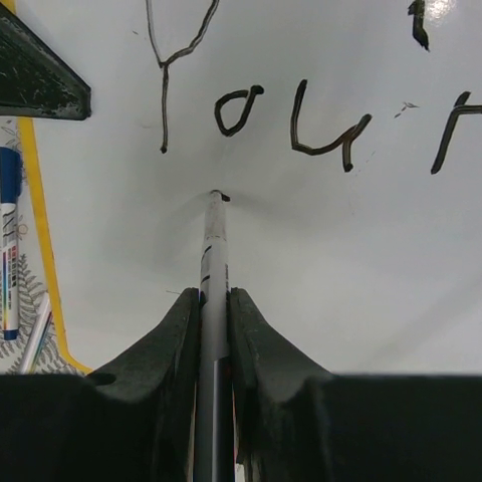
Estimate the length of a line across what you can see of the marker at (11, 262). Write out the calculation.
Physical size ≈ 14.0 cm
Edges: (9, 148), (13, 339)
Apparent size = √((13 − 9)² + (339 − 148)²) = 191 px
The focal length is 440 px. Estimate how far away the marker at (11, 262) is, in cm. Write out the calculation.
Distance = focal length × physical size ÷ apparent size = 440 × 14.0 ÷ 191 = 32.3 cm
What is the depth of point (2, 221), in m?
0.33
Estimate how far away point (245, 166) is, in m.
0.17
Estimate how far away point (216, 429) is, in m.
0.09
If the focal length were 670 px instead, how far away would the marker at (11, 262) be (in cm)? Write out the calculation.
Distance = focal length × physical size ÷ apparent size = 670 × 14.0 ÷ 191 = 49.1 cm
